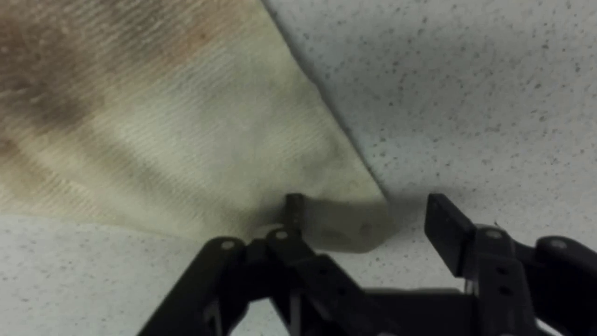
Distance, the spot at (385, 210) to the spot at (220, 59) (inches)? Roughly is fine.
4 in

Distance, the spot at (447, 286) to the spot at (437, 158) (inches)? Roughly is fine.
5 in

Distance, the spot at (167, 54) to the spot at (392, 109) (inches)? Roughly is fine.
4 in

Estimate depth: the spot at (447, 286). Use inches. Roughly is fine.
9 in

